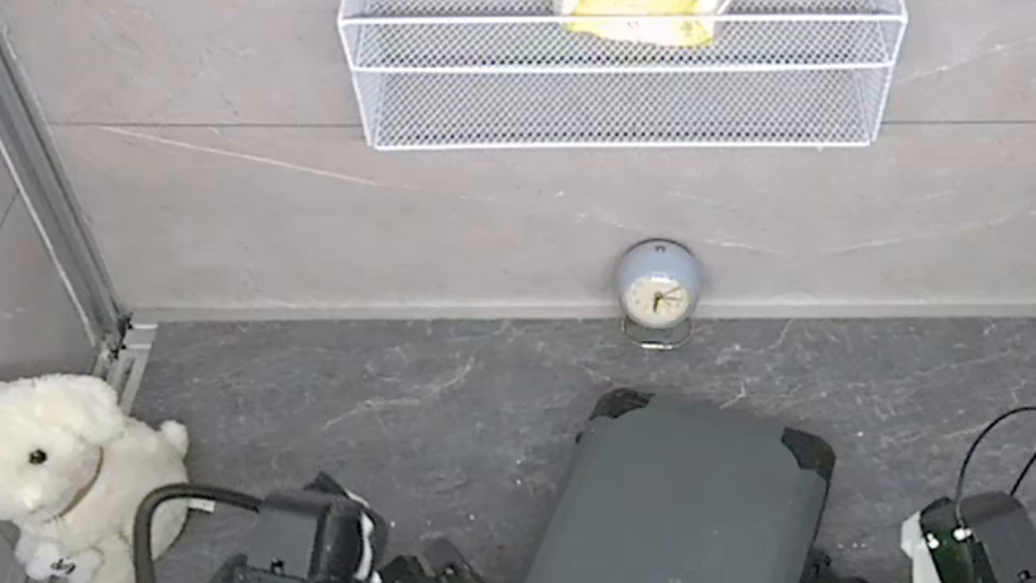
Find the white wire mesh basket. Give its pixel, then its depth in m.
(441, 40), 0.918 m
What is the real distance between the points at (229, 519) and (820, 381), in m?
0.598
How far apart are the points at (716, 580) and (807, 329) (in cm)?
40.0
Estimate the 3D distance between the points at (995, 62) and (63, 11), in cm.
82.5
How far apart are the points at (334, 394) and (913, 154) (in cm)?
62.2
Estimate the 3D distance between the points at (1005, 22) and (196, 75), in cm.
72.6
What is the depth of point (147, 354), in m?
1.218
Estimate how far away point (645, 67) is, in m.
0.902
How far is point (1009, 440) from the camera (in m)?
1.124
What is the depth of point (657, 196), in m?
1.155
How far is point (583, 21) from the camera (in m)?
0.904
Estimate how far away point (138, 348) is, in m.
1.239
